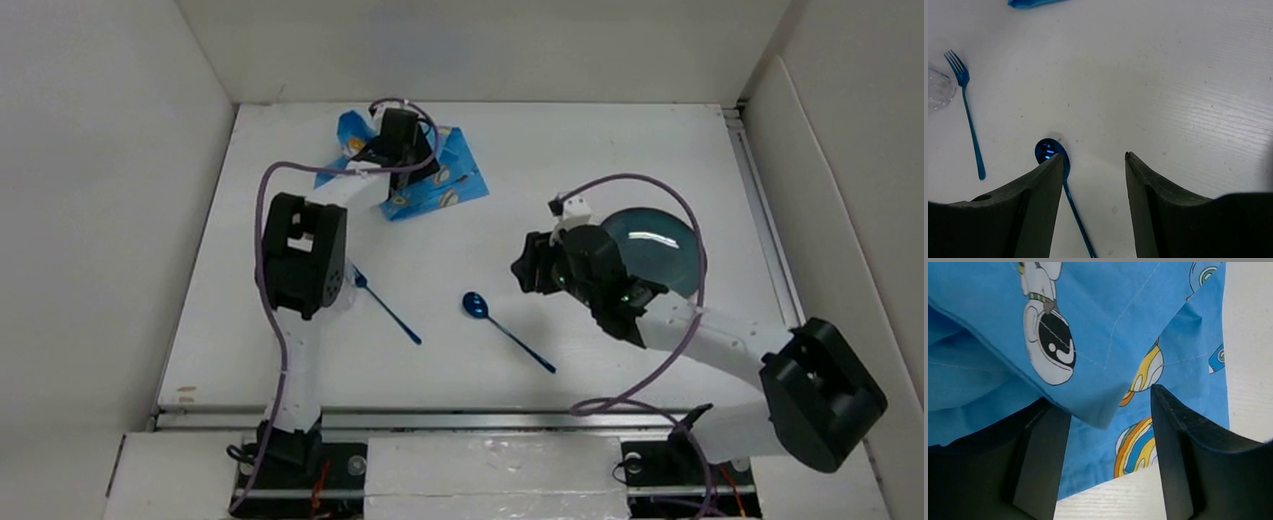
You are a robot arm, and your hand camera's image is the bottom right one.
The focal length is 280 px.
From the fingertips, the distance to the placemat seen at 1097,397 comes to 0.7 in.
